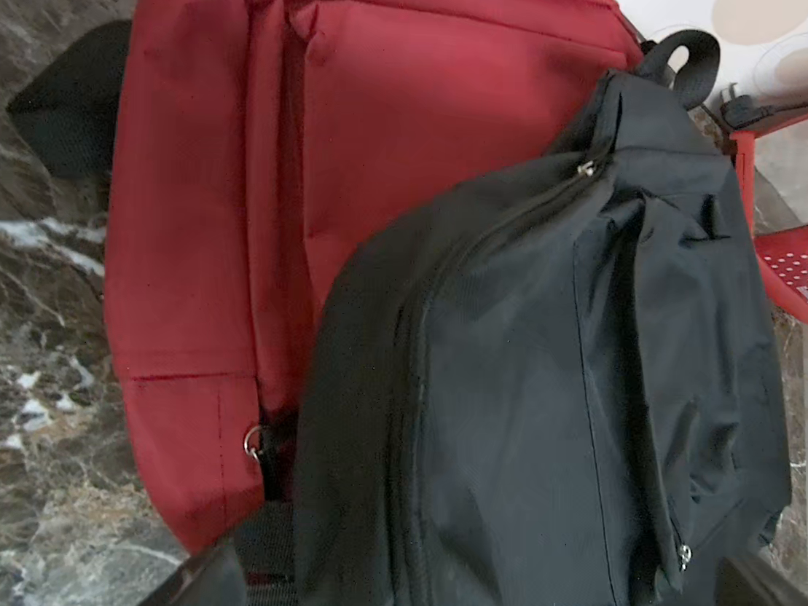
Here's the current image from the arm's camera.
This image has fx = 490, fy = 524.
Input: Where is the backpack at pixel (540, 462) left-right relative to the gripper fingers, and how far? Write numbers in words.
Output: right: three centimetres
Input: How far is the zipper teeth at pixel (583, 177) from the end of the gripper fingers? Write numbers in words.
Output: seventeen centimetres
Input: How much further along its pointing direction must the tool tip go to reach the level of the backpack at pixel (540, 462)? Write numbers in words.
Output: eleven centimetres
